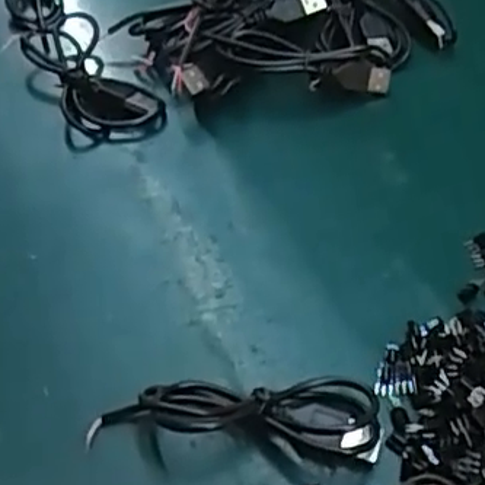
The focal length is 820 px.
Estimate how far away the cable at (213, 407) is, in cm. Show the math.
Edges: (99, 416), (380, 432)
Actual size ≈ 9.4 cm
Size in the image = √((380 − 99)² + (432 − 416)²) = 281 px
Depth = focal length × actual size / size in the image = 820 × 9.4 / 281 = 27.4 cm
